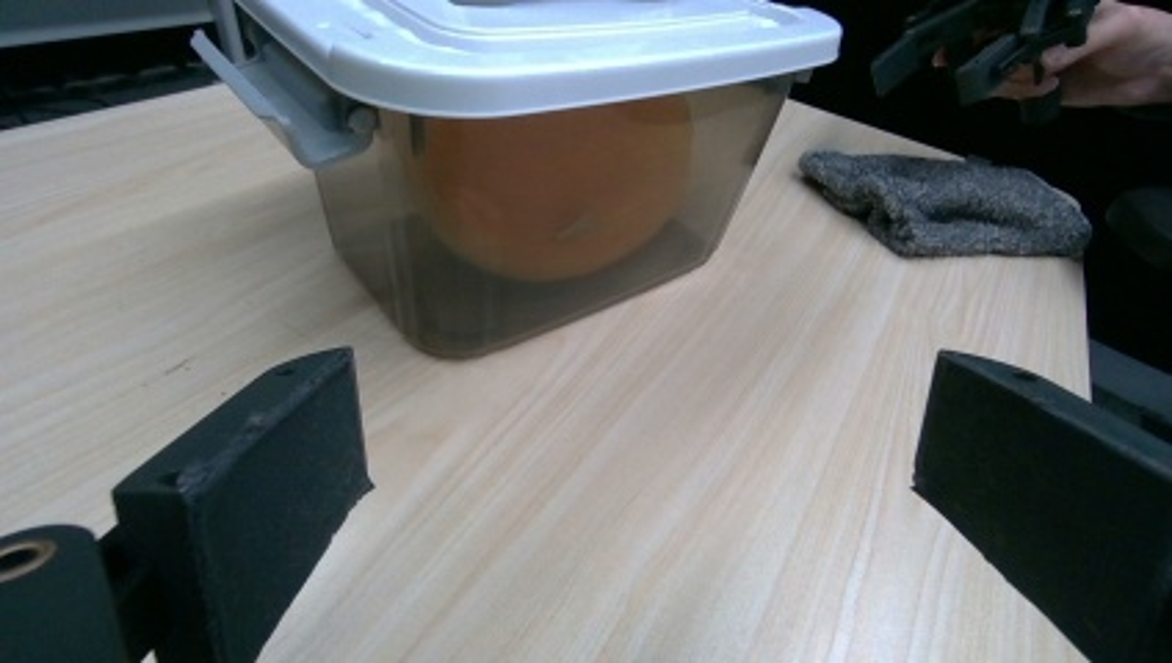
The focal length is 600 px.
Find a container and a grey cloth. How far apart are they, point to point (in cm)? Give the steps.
Container: pixel (526, 136), depth ≈ 20.7 cm
Grey cloth: pixel (938, 205), depth ≈ 40.3 cm
Gap across the image ≈ 26.1 cm
Depth gap = 40.3 - 20.7 = 19.6 cm
Total distance = sqrt(gap across the image^2 + depth gap^2) = sqrt(26.1^2 + 19.6^2) = 32.6 cm
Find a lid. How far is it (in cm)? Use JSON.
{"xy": [462, 59], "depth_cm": 17.2}
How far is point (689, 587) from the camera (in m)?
0.201
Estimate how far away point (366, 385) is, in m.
0.249
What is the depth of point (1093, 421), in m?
0.067
